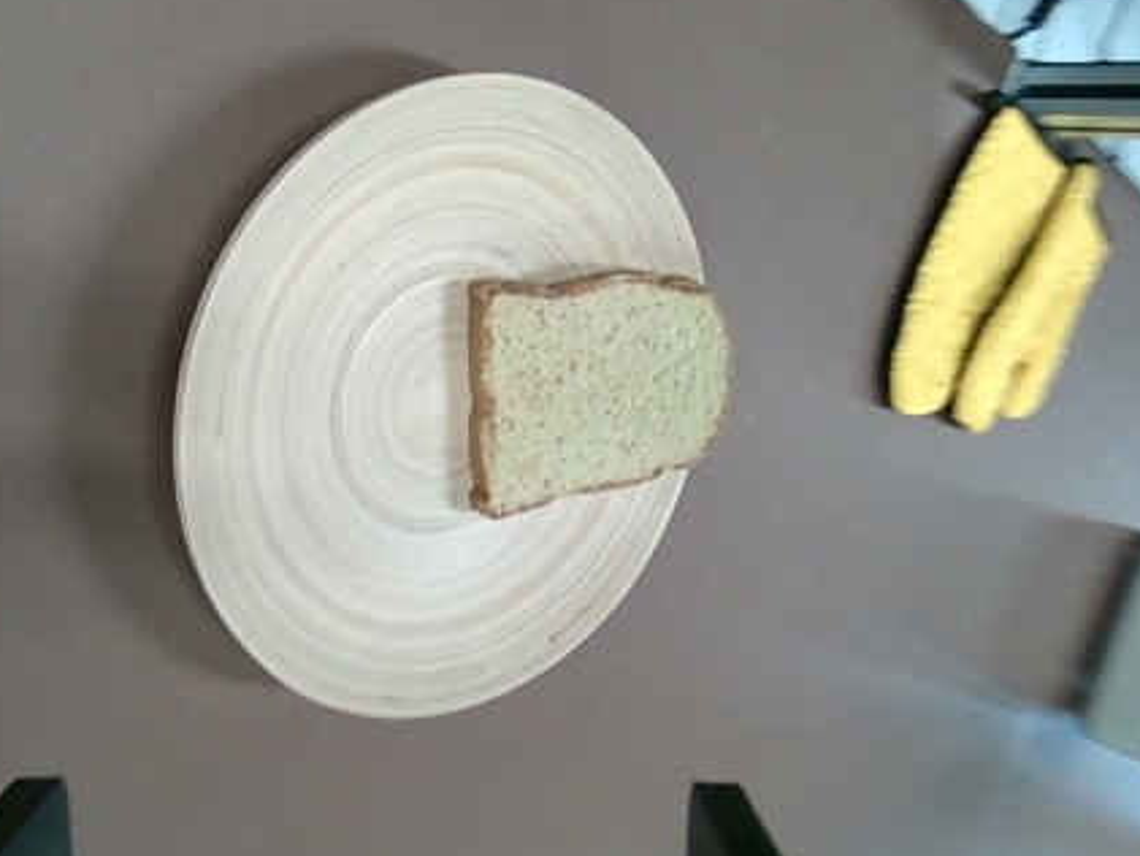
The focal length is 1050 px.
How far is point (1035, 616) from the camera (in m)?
1.062
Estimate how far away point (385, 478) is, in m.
0.501
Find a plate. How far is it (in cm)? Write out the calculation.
Pixel: (342, 437)
Edges: (403, 718), (463, 73)
Apparent size = √((463 − 403)² + (718 − 73)²) = 648 px
Physical size ≈ 30.0 cm
Depth = focal length × physical size ÷ apparent size = 1050 × 30.0 ÷ 648 = 48.6 cm
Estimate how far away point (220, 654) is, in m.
0.486
